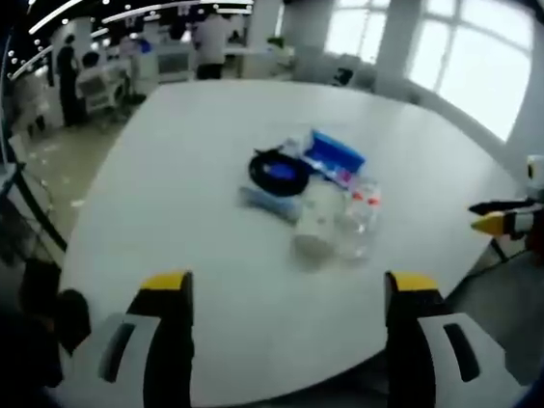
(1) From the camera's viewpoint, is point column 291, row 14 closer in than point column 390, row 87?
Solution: No
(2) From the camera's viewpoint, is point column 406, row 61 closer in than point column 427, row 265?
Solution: No
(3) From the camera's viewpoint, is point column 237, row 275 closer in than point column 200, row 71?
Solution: Yes
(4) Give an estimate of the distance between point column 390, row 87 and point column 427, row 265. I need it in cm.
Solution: 158 cm
